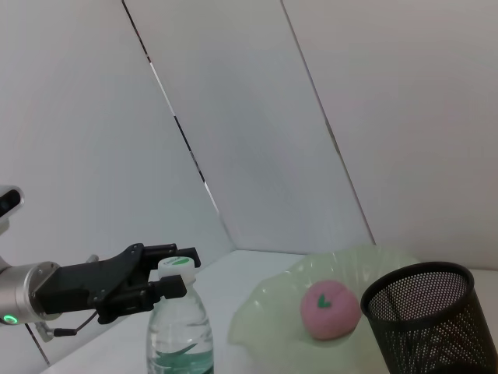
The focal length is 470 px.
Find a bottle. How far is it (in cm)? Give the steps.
Position in the image: (180, 337)
Endpoints: (151, 315), (206, 315)
Size in the image = 206 - 151 = 55 px
True size ~ 4.9 cm
Depth = focal length * true size / size in the image = 470 * 4.9 / 55 = 41.9 cm
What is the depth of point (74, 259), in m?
0.84
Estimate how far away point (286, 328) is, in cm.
55.5
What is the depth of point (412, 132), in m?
0.54
